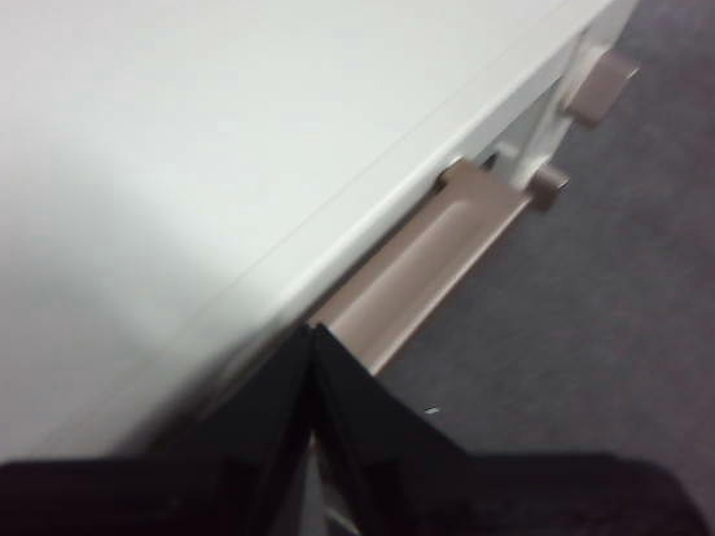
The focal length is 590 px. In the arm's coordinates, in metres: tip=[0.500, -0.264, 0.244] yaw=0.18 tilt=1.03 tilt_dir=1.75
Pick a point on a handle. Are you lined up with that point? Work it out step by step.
Handle: pixel (424, 258)
Spot straight below the gripper: (314, 396)
Offset right in the picture: about 0.033 m
Offset up in the picture: about 0.048 m
Picture right, in the arm's axes = (cos(yaw), sin(yaw)) = (cos(0.18), sin(0.18)) = (0.984, 0.179)
Picture up, in the arm's axes = (-sin(yaw), cos(yaw)) = (-0.179, 0.984)
Move = offset right * picture right + offset up * picture up = 0.033 * (0.984, 0.179) + 0.048 * (-0.179, 0.984) = (0.024, 0.053) m
Goal = tip + move = (0.500, -0.264) + (0.024, 0.053) = (0.524, -0.211) m
Distance to move = sqrt(0.024^2 + 0.053^2) = 0.058 m
Lined up (within 0.02 m)? 0.058 >= 0.02, so no
